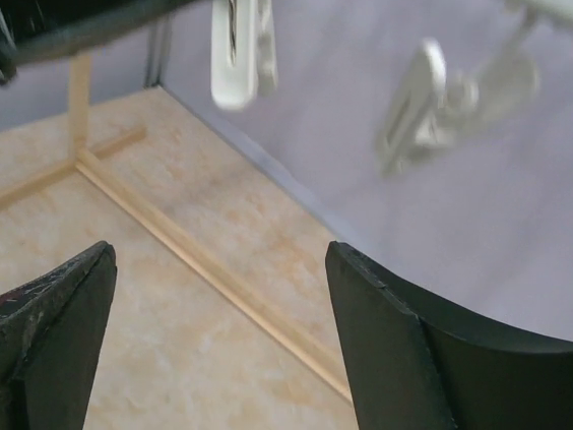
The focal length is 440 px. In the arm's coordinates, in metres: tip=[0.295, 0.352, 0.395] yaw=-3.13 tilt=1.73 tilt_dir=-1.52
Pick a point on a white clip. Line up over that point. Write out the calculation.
White clip: at (243, 23)
Spot straight below the gripper: below the picture
Offset right in the picture: about -0.011 m
Offset up in the picture: about 0.035 m
Picture right, in the arm's axes = (cos(yaw), sin(yaw)) = (cos(-3.13), sin(-3.13)) = (-1.000, -0.012)
Picture up, in the arm's axes = (-sin(yaw), cos(yaw)) = (0.012, -1.000)
Move = offset right * picture right + offset up * picture up = -0.011 * (-1.000, -0.012) + 0.035 * (0.012, -1.000) = (0.011, -0.035) m
Goal = tip + move = (0.295, 0.352) + (0.011, -0.035) = (0.306, 0.317) m
Length of the move = sqrt(0.011^2 + (-0.035)^2) = 0.037 m
Lined up already (within 0.02 m)? 0.037 >= 0.02, so no
